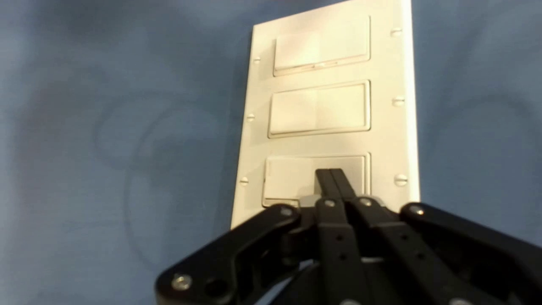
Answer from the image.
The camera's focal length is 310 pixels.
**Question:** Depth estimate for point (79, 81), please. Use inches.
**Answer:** From the lens, point (79, 81) is about 13.4 in away.

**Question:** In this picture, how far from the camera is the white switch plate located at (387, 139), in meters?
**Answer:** Looking through the camera, the white switch plate located at (387, 139) is about 0.171 m away.

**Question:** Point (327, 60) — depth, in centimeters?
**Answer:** From the lens, point (327, 60) is about 19.9 cm away.

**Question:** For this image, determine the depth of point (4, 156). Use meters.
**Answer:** From where the picture was taken, point (4, 156) is about 0.371 m away.

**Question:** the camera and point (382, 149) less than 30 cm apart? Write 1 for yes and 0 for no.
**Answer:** 1

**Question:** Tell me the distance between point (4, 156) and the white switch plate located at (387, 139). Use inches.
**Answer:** The distance separating point (4, 156) and the white switch plate located at (387, 139) is roughly 17.0 in.

